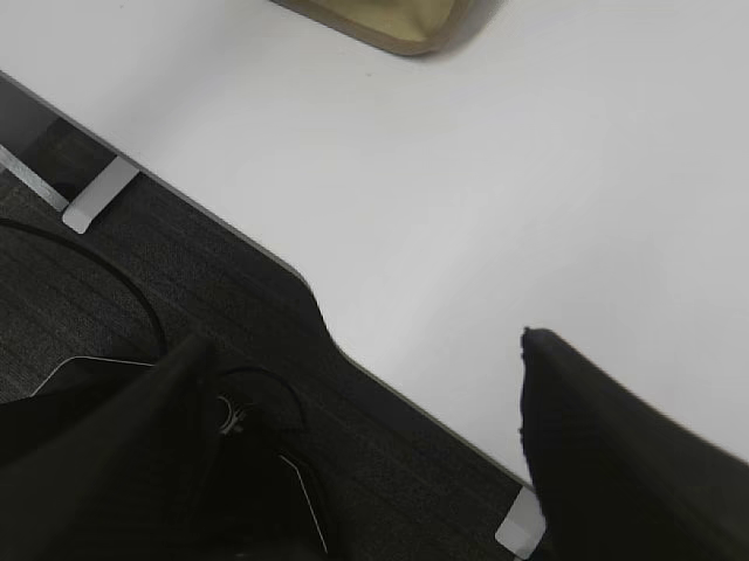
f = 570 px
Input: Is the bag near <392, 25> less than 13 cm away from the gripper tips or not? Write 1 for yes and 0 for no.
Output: 0
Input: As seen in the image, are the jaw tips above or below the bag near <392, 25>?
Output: below
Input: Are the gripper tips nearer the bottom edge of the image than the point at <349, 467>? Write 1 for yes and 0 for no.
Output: 0
